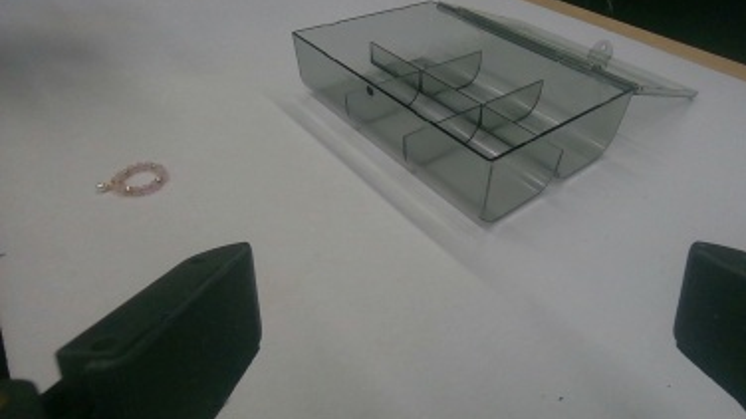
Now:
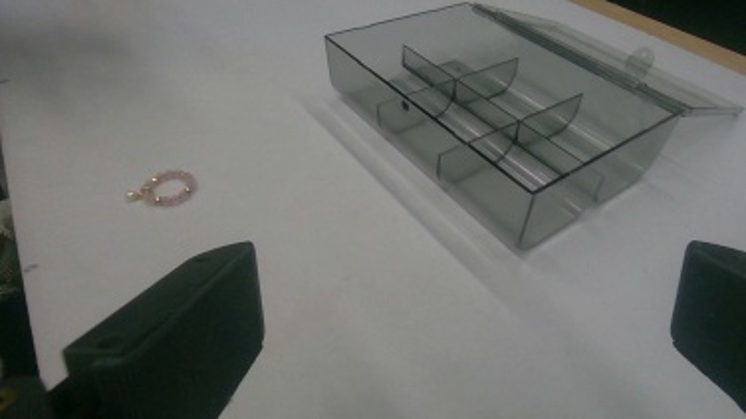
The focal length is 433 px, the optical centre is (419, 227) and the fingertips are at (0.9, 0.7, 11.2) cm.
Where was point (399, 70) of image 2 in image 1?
[369, 67]
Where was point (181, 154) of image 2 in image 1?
[152, 148]
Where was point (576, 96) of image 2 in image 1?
[536, 82]
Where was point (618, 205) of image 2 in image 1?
[580, 181]
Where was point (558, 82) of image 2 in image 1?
[521, 73]
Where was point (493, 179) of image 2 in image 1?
[458, 159]
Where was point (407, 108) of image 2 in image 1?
[372, 93]
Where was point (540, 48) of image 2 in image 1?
[500, 39]
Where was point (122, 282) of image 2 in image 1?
[92, 267]
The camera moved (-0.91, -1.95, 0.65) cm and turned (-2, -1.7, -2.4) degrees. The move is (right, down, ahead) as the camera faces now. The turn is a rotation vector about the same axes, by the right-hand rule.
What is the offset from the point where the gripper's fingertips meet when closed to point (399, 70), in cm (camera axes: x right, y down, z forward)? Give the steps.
Match in image 1: (369, 67)
Lens distortion: small
Without the rotation = (369, 67) rotated by (2, 1.7, 2.4) degrees = (389, 48)
Parallax in y = 48 − 70 = -22 px
Pixels from centre = 48 − 227 = -179 px
Depth = (focal length × move down − pixels from centre × move ahead) ÷ parallax = (433 × (-1.95) − (-179) × 0.65) ÷ (-22) = (-844.35 − (-116.35)) ÷ (-22) = -728 ÷ (-22) = 33.1 cm
Right of the camera = (x − centre x) × depth ÷ focal length = (399 − 419) × 33.1 ÷ 433 = -1.5 cm
Down from the camera = (y − centre y) × depth ÷ focal length = (70 − 227) × 33.1 ÷ 433 = -12.0 cm
Offset = (right, down, depth) − fingertips = (-1.5, -12.0, 33.1) − (0.9, 0.7, 11.2) = (-2.4, -12.7, 21.9) cm
Would the fingertips close on that exact spot? no
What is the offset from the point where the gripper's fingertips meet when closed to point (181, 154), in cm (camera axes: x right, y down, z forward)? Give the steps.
Match in image 1: (152, 148)
Lens distortion: small
Without the rotation = (152, 148) rotated by (2, 1.7, 2.4) degrees = (171, 123)
Parallax in y = 123 − 154 = -31 px
Pixels from centre = 123 − 227 = -104 px
Depth = (focal length × move down − pixels from centre × move ahead) ÷ parallax = (433 × (-1.95) − (-104) × 0.65) ÷ (-31) = (-844.35 − (-67.6)) ÷ (-31) = -776.75 ÷ (-31) = 25.1 cm
Right of the camera ≈ -14.0 cm
Down from the camera ≈ -4.3 cm
Offset = (right, down, depth) − fingertips = (-14.0, -4.3, 25.1) − (0.9, 0.7, 11.2) = (-14.9, -5.0, 13.9) cm
Would the fingertips close on that exact spot? no
